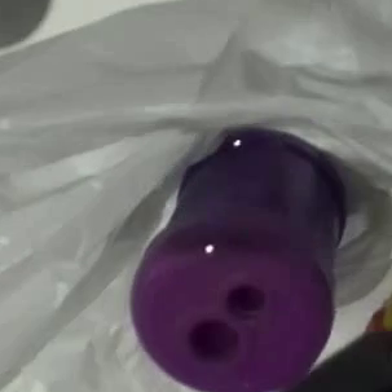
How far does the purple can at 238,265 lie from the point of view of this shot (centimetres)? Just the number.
20.5
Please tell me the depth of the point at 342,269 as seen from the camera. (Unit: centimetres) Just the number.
26.1
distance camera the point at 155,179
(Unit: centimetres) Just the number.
23.3
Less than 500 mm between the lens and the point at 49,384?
Yes
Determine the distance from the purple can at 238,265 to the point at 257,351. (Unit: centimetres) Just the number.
2.3
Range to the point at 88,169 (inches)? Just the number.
8.9
